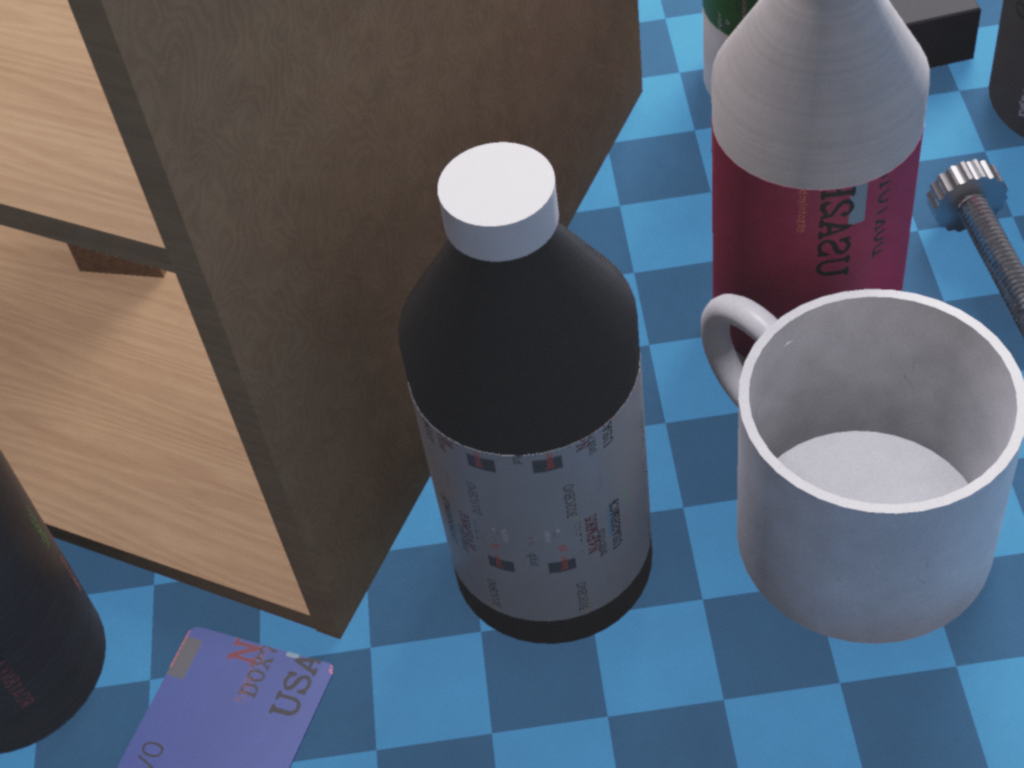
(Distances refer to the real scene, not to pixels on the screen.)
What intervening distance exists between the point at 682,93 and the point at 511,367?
295mm

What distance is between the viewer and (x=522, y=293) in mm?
418

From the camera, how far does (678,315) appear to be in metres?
0.61

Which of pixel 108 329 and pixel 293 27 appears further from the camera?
pixel 108 329

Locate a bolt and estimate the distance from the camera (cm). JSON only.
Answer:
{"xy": [976, 213], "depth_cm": 59.9}

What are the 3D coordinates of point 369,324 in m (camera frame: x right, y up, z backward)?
(-0.044, 0.018, -0.492)

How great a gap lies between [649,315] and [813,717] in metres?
0.17

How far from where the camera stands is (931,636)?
514mm

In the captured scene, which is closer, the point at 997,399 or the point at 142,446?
the point at 997,399

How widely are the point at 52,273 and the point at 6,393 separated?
0.06m

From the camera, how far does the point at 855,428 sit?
56.1cm

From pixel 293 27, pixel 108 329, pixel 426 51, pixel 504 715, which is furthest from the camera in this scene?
pixel 108 329

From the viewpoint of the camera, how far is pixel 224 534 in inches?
21.88

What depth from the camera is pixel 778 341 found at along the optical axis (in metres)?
0.51

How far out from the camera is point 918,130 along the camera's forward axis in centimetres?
49.7

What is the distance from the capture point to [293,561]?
50.3cm

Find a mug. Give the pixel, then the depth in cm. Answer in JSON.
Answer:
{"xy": [868, 438], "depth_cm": 55.9}

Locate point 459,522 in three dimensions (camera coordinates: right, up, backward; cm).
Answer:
(-1.6, -4.2, -48.8)

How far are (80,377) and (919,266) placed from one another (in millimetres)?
322
